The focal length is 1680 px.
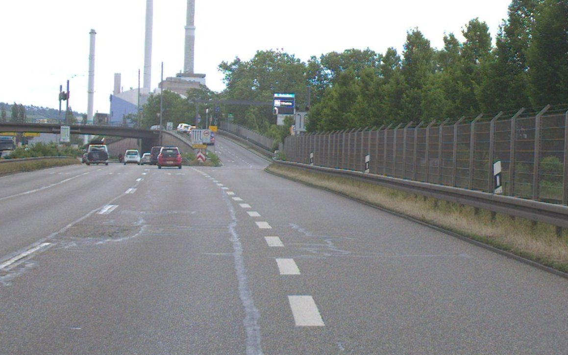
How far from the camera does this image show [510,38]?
4594 cm

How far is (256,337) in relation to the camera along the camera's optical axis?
534 inches

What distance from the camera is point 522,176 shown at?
32.9 m

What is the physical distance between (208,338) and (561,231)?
13.5m

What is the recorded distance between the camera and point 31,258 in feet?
74.9

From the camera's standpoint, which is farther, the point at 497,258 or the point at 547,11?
the point at 547,11

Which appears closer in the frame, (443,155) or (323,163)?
(443,155)

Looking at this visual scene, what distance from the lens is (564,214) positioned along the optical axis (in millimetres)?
24298

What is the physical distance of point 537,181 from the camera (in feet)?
103

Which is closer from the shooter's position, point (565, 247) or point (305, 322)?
point (305, 322)

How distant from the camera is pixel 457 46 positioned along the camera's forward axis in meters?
62.5

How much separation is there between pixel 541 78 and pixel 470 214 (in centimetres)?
588

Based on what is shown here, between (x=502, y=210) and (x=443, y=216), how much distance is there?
205 inches

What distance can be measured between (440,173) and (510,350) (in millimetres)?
31959

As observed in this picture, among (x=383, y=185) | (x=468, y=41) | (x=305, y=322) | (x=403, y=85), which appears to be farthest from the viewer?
(x=403, y=85)

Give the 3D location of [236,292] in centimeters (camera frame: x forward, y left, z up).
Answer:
(1788, 50, -122)

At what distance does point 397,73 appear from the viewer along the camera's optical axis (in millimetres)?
77930

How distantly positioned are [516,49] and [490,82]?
7797 millimetres

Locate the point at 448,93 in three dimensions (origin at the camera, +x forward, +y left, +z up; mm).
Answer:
(61790, -6052, 3067)

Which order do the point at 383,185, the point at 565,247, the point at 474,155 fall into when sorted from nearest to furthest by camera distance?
1. the point at 565,247
2. the point at 474,155
3. the point at 383,185

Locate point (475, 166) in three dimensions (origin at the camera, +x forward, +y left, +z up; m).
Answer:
(39.19, -4.48, 0.26)

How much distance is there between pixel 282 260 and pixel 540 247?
12.4 ft

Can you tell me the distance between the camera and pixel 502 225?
28887mm
